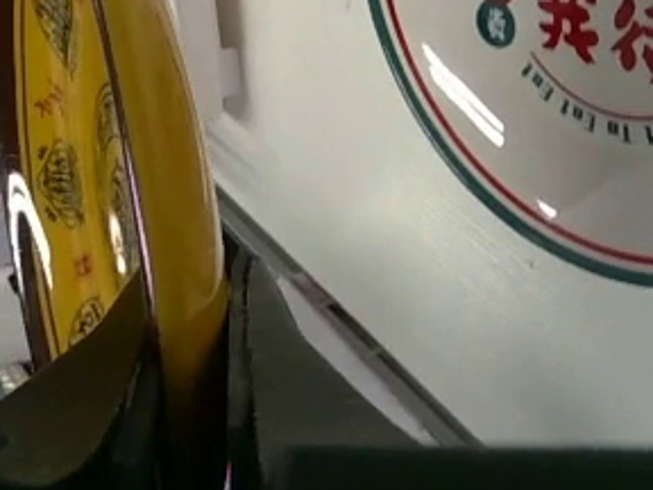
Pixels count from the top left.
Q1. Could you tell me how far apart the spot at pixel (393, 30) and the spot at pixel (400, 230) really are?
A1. about 0.135 m

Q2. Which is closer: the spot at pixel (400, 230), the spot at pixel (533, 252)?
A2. the spot at pixel (533, 252)

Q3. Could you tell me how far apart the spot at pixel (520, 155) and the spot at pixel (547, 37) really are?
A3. about 0.046 m

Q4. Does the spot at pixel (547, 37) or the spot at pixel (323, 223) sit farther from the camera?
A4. the spot at pixel (323, 223)

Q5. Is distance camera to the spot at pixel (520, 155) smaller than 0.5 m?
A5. yep

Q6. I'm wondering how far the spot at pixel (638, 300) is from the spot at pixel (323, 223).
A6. about 0.222 m

